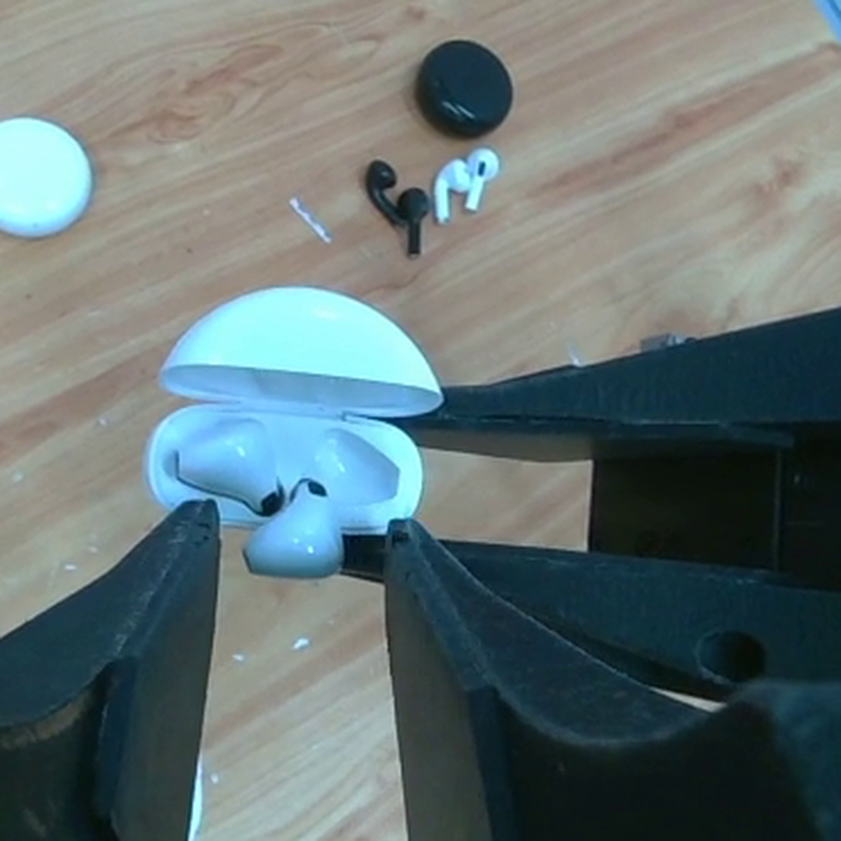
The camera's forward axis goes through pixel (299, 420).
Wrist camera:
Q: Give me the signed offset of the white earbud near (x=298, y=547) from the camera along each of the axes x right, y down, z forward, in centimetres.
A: (0.0, 2.1, 14.5)
